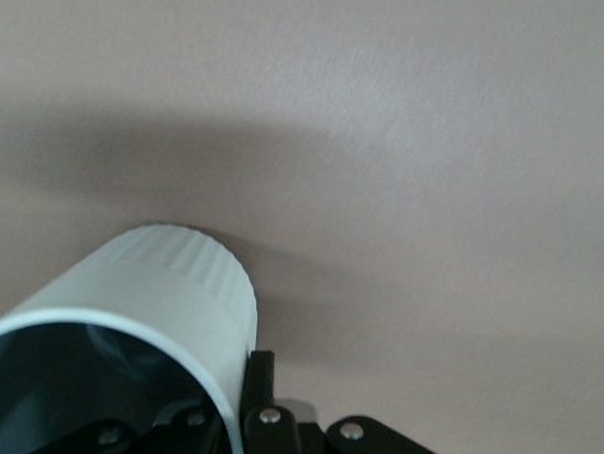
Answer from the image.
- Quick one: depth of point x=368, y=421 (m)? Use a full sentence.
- The camera sees point x=368, y=421 at a depth of 0.115 m.
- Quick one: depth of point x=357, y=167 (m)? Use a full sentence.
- The camera sees point x=357, y=167 at a depth of 0.200 m.
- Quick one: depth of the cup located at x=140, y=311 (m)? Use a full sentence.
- The camera sees the cup located at x=140, y=311 at a depth of 0.123 m.
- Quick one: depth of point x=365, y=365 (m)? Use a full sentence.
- The camera sees point x=365, y=365 at a depth of 0.219 m.
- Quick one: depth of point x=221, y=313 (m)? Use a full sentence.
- The camera sees point x=221, y=313 at a depth of 0.151 m.
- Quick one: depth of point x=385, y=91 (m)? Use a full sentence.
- The camera sees point x=385, y=91 at a depth of 0.194 m.
